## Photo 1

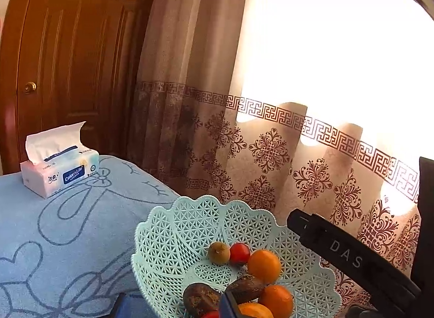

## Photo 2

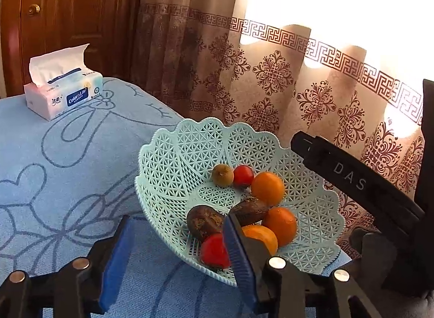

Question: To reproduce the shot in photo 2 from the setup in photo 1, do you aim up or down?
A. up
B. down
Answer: B. down

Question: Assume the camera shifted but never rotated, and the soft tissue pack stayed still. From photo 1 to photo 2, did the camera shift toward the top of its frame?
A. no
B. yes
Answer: A. no

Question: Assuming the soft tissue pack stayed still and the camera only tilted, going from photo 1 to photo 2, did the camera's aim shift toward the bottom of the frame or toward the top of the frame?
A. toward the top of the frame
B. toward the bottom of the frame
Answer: B. toward the bottom of the frame

